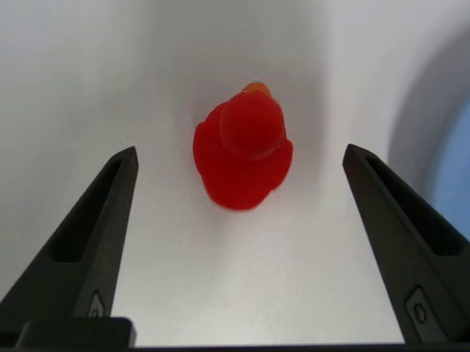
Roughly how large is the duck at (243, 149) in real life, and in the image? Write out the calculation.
Actual span: about 4.7 cm
Opposite edges: (214, 108), (272, 190)
Span in the image = sqrt((272 - 214)^2 + (190 - 108)^2) = 100 px
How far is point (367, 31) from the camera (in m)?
0.171
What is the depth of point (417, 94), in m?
0.172
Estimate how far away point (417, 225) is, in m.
0.086
